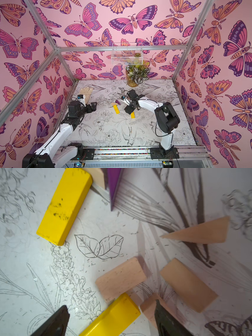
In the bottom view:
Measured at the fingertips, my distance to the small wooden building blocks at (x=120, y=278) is 39 millimeters.
